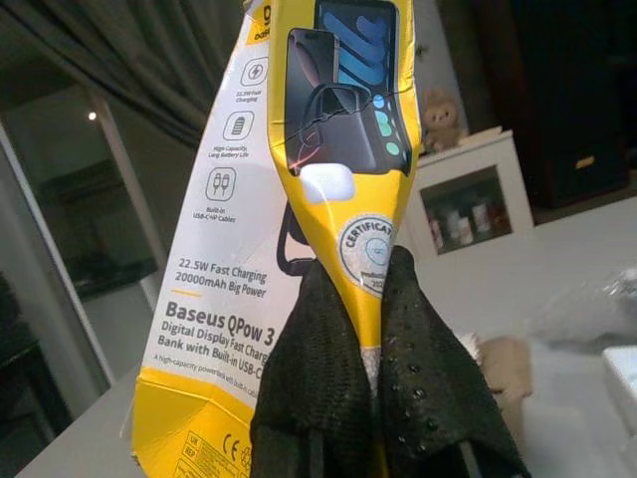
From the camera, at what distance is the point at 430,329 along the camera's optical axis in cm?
6.5

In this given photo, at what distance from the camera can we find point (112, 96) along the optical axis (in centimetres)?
140.8

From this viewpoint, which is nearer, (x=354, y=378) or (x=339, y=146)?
(x=354, y=378)

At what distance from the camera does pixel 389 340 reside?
0.213 ft

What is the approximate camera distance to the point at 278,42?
101mm

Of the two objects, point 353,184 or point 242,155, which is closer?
point 353,184

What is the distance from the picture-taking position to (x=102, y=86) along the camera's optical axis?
1.403 meters

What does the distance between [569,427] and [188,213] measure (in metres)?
0.323

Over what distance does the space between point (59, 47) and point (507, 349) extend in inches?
65.02

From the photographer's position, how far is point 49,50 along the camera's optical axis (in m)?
1.377

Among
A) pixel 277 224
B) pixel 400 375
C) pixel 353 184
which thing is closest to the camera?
pixel 400 375

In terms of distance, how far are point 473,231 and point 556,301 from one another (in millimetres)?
817

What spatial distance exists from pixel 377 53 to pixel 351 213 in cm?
4.4

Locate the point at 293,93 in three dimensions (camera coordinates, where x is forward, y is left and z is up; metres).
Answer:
(0.097, 0.007, 0.035)

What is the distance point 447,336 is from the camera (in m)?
0.066

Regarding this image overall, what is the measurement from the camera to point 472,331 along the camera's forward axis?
1.609 ft

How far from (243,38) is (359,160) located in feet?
0.325

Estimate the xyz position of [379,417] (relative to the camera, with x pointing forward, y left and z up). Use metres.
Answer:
(0.062, -0.009, -0.028)

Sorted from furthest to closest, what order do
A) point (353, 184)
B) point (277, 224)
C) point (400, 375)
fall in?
point (277, 224) > point (353, 184) > point (400, 375)

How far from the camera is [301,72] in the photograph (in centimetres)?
9.7

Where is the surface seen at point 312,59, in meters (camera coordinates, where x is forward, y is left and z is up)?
(0.097, 0.003, 0.043)

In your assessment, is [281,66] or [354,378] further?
[281,66]

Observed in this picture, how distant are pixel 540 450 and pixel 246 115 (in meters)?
0.310
